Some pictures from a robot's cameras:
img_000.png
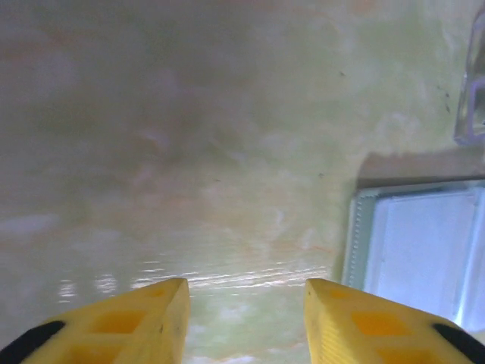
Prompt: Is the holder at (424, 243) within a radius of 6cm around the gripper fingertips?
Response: no

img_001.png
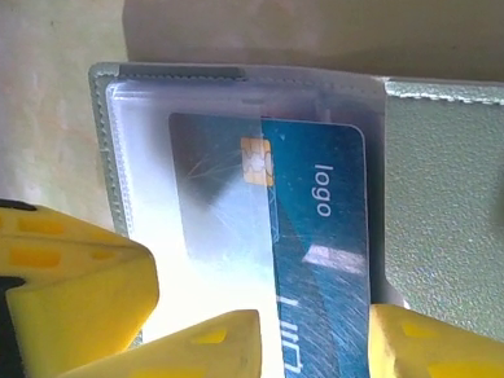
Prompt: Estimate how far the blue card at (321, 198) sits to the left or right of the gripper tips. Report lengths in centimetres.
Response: 0.2cm to the right

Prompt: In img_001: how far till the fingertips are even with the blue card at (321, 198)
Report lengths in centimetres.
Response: about 2.5cm

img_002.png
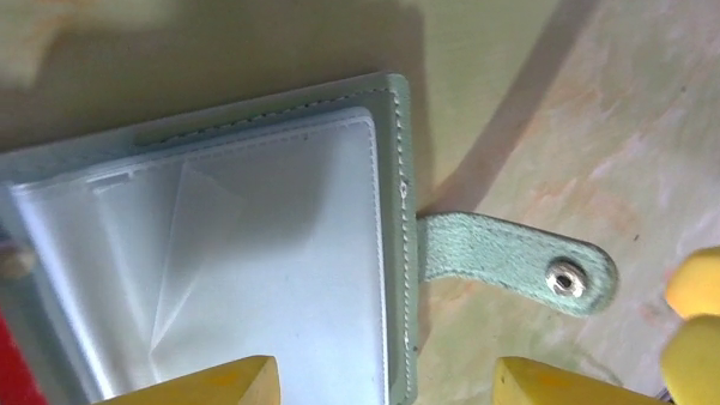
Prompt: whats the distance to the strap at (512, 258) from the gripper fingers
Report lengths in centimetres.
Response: about 4.6cm

